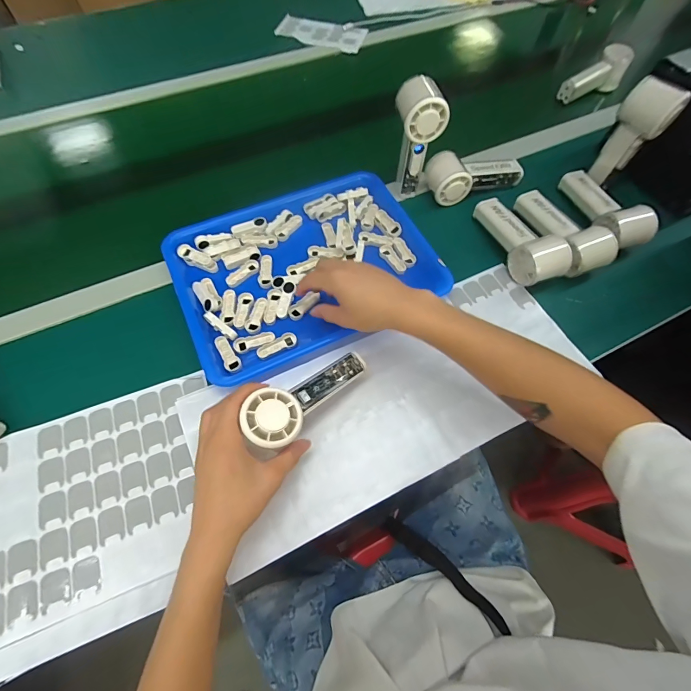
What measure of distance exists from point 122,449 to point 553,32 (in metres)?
1.542

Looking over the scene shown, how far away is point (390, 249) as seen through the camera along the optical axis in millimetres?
520

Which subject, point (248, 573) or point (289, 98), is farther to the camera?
point (289, 98)

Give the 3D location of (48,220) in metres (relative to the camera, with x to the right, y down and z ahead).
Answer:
(-0.798, -0.334, 0.968)

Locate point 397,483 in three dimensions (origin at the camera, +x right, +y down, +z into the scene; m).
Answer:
(0.055, 0.146, 0.383)

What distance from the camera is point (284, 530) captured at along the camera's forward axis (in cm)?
36.6

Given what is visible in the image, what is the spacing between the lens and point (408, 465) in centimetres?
39.0

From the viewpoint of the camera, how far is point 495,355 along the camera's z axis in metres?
0.333

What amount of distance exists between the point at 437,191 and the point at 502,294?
7.31 inches

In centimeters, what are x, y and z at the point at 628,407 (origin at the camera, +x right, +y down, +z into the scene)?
(24.1, 5.3, 30.8)

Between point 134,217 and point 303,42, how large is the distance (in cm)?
64.7

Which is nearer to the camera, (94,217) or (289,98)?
(289,98)

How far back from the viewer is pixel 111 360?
2.026ft

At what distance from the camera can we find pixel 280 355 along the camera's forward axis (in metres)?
0.447

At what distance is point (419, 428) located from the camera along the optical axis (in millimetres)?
412

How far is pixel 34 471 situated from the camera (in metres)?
0.382

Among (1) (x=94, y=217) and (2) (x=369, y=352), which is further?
(1) (x=94, y=217)

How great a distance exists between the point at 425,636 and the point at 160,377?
22.63 inches

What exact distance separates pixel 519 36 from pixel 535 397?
1.273m

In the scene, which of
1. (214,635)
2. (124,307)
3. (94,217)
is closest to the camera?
(214,635)

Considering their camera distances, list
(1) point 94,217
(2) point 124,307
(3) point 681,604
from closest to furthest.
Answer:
(3) point 681,604
(2) point 124,307
(1) point 94,217

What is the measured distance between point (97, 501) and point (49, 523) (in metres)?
0.046

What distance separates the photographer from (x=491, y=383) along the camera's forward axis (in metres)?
0.346
